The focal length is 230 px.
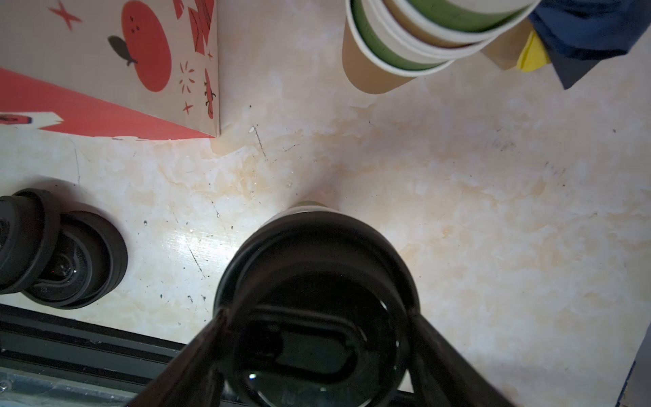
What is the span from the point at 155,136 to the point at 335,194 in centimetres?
16.7

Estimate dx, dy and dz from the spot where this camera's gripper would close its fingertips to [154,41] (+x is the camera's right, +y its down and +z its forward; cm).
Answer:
(-8.8, -12.8, 3.1)

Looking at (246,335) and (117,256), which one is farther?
(117,256)

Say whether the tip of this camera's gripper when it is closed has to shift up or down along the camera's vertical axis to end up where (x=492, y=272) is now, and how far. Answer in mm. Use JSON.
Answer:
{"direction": "down", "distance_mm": 36}

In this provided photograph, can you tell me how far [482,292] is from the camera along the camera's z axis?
268 mm

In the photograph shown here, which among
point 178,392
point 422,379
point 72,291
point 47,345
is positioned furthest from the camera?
point 47,345

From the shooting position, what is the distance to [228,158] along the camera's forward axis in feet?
0.776

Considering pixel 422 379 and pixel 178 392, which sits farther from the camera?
pixel 422 379

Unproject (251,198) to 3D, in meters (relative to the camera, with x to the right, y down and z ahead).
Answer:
(-0.069, 0.006, 0.242)

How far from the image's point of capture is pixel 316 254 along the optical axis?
0.080 meters

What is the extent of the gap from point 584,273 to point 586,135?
152 mm

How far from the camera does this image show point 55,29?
0.078 meters

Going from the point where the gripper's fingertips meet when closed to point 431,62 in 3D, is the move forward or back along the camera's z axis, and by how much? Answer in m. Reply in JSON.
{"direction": "forward", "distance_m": 0.038}

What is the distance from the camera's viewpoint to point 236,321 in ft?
0.254

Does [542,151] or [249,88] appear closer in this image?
[249,88]

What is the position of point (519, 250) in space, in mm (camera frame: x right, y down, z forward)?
(237, 62, 264)

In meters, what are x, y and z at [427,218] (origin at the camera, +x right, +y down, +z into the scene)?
(0.125, 0.026, 0.255)

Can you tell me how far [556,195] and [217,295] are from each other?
1.171 feet

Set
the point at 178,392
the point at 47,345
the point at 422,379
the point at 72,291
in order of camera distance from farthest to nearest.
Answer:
the point at 47,345 > the point at 72,291 > the point at 422,379 > the point at 178,392

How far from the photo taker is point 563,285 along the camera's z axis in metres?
0.272

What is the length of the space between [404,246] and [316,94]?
182mm

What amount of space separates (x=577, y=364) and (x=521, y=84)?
12.98 inches

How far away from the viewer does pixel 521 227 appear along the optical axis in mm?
261

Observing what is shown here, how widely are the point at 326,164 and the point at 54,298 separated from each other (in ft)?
0.944

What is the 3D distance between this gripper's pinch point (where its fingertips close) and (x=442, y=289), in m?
0.232

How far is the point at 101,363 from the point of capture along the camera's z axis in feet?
0.830

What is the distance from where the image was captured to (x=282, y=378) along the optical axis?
81 millimetres
